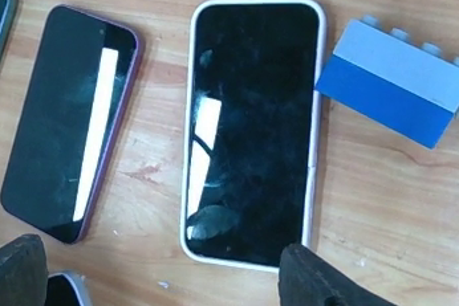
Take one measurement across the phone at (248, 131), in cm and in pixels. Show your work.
Real size: about 7.4 cm
Edges: (186, 127), (316, 136)
Size in the image = sqrt((316 - 186)^2 + (136 - 127)^2) = 130 px
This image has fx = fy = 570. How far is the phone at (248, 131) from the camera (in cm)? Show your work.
Distance from the camera = focal length * real size / size in the image = 570 * 7.4 / 130 = 32.4 cm
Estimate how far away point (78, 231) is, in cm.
37.3
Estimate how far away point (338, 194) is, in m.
0.31
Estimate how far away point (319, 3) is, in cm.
31.0
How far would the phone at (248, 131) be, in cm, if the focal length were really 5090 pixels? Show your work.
Distance from the camera = focal length * real size / size in the image = 5090 * 7.4 / 130 = 289.7 cm
